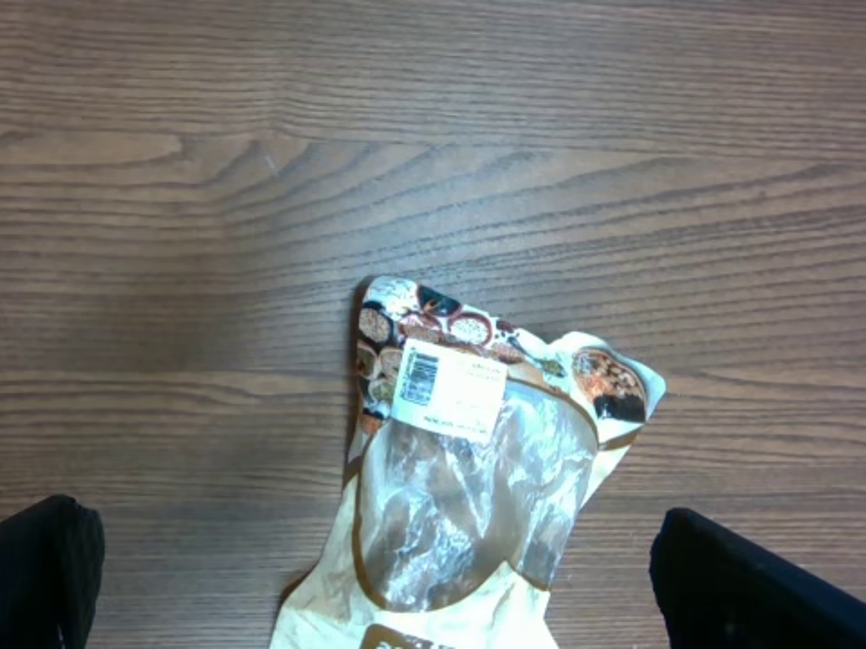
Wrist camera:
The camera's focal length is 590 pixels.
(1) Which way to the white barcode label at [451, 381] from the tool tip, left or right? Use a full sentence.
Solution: To center on the white barcode label at [451, 381], the arm must translate right.
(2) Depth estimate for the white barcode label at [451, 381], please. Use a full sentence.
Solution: From where the picture was taken, the white barcode label at [451, 381] is about 271 mm away.
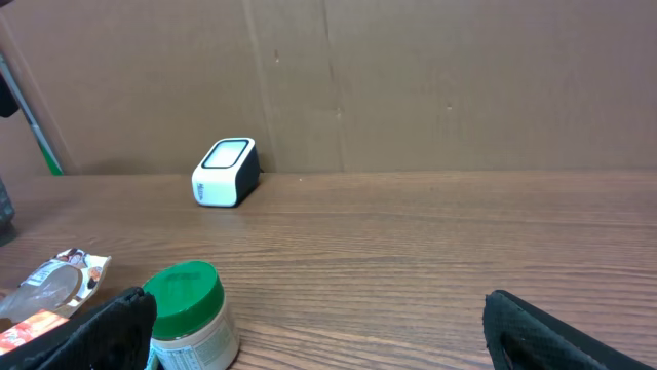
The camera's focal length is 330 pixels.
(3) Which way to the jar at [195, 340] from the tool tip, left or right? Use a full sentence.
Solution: To center on the jar at [195, 340], the arm must translate left.
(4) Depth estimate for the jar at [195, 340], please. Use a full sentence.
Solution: From where the picture was taken, the jar at [195, 340] is about 260 mm away.
